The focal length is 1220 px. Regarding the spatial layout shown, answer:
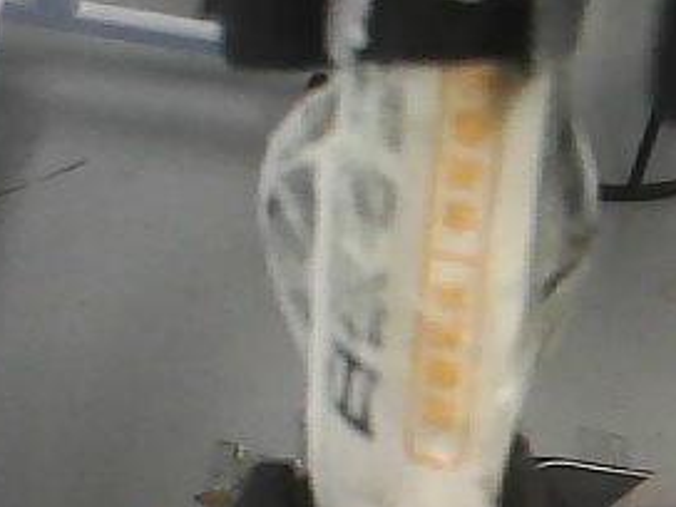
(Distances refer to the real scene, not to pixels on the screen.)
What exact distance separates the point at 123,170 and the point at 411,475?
1.138 meters

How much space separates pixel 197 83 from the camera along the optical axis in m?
1.257

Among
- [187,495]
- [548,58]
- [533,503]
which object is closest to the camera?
[548,58]

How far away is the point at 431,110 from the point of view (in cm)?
8.6

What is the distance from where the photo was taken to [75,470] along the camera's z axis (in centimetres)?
107.3

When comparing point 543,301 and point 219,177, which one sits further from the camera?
point 219,177

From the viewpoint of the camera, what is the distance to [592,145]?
125.3 cm

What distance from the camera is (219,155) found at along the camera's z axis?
1224mm

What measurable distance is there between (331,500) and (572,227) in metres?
0.030

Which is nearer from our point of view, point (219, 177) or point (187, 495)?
point (187, 495)

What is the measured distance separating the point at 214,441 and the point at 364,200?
1027 mm

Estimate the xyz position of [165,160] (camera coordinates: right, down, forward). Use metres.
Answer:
(-0.170, -0.092, 1.217)

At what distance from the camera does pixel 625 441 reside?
1124 mm

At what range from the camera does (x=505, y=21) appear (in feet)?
0.273

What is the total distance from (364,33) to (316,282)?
0.071 ft

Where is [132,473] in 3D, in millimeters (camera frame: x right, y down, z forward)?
(-179, 193, 1077)

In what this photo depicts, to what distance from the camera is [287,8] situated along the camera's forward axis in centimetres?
9.2

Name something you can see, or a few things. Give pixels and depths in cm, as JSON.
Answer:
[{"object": "tape-wrapped black marker pen", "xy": [408, 485], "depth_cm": 9.7}]
